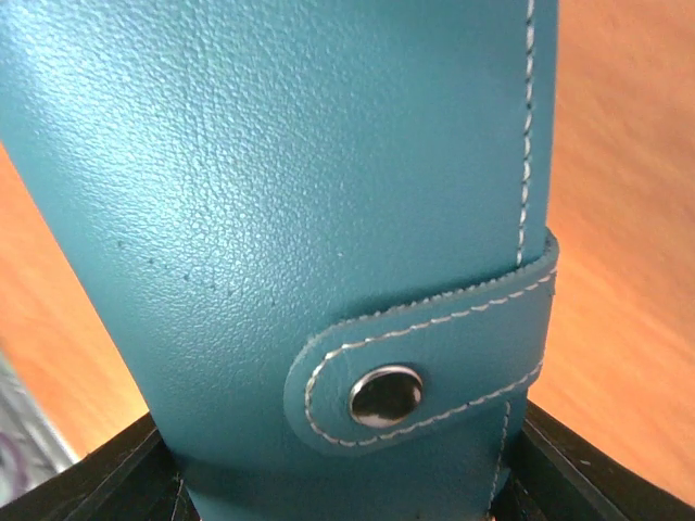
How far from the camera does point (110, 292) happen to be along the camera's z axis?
0.183ft

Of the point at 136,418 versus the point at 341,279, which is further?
the point at 136,418

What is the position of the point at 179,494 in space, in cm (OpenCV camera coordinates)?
(-3.1, 4.4, 7.8)

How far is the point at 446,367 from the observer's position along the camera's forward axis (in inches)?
2.38

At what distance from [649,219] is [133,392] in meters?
0.442

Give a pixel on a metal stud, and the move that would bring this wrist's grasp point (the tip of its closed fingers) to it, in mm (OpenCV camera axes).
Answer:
(386, 393), offset (5, -16, -38)

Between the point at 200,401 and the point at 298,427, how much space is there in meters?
0.015

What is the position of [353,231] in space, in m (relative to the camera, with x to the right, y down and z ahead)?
(0.001, -0.003, 0.053)

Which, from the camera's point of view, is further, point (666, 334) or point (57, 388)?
point (57, 388)

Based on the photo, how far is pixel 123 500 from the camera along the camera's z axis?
6.0 centimetres

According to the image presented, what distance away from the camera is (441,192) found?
53mm

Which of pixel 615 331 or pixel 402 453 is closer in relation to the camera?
pixel 402 453

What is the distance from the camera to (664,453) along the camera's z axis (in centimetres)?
28.9

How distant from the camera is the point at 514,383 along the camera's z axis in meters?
0.067

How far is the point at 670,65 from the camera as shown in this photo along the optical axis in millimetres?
348

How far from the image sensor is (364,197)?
5.1cm

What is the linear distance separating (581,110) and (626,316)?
0.172 meters

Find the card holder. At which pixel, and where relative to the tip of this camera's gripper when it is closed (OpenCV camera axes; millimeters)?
(325, 195), offset (-3, -41, -45)

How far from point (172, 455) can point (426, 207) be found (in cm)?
6.0
